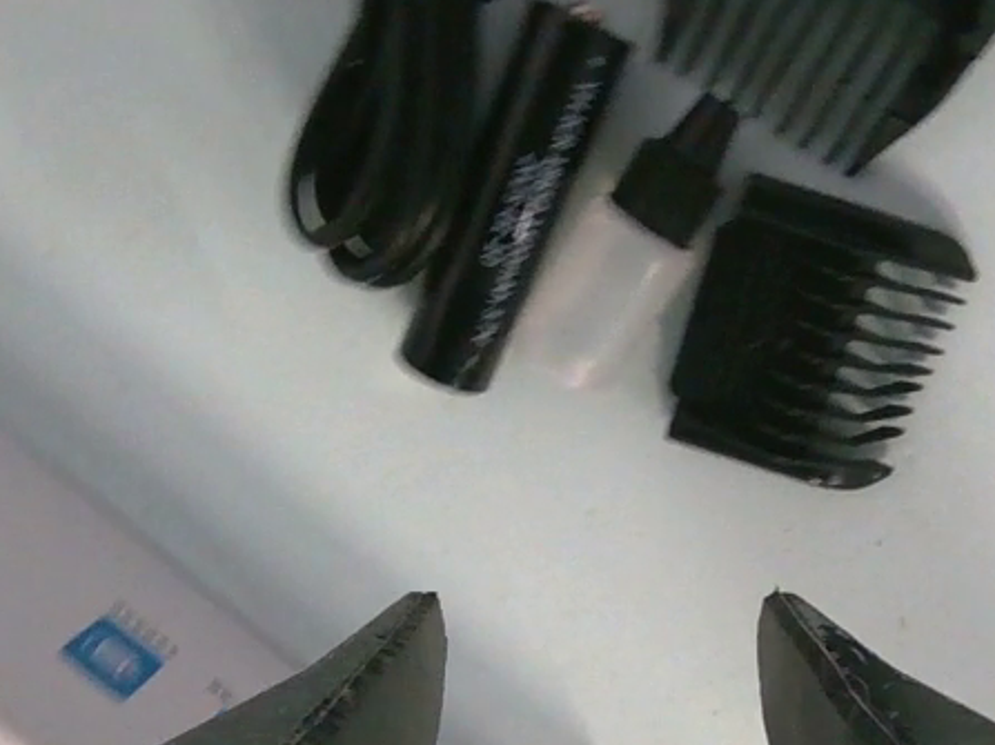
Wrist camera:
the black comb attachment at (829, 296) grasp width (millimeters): 44
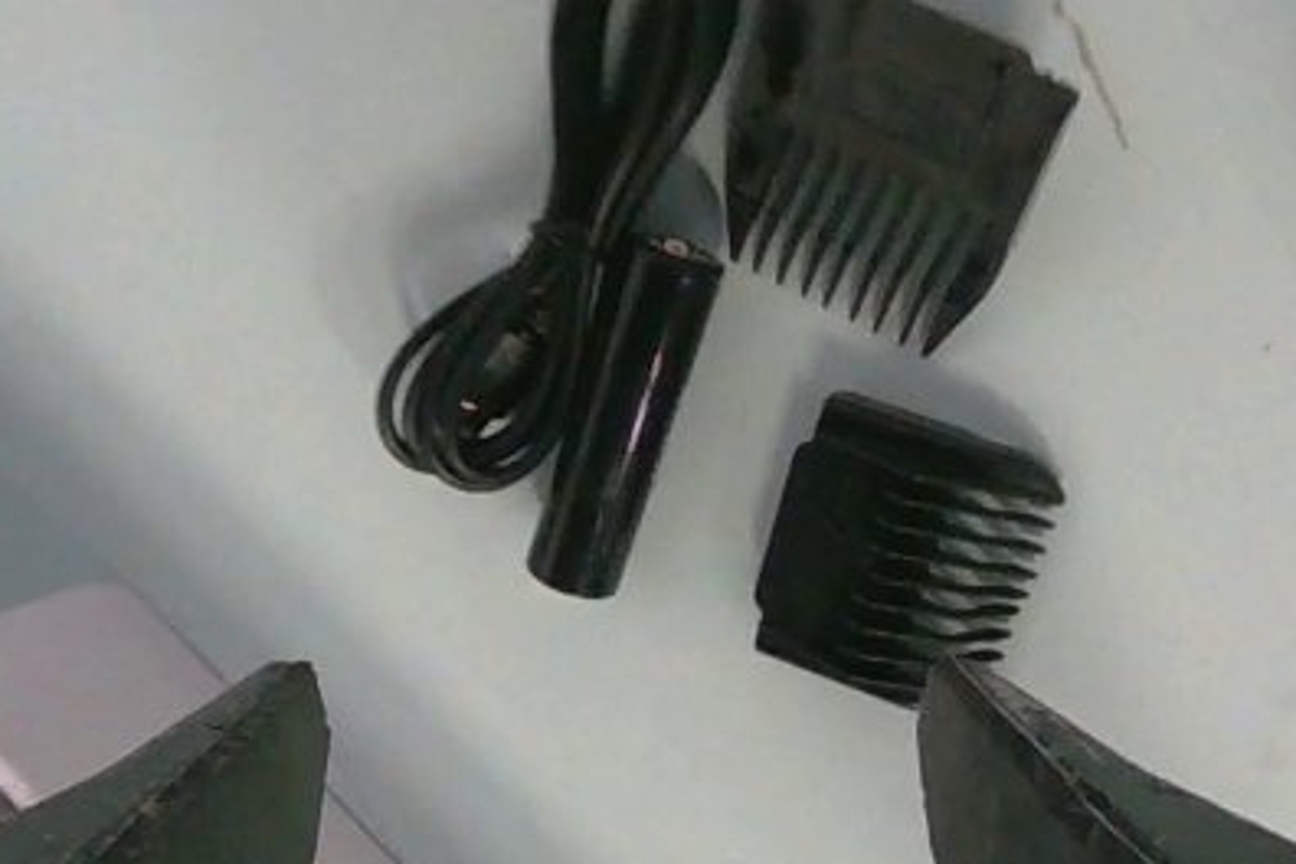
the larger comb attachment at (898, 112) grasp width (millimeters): 49
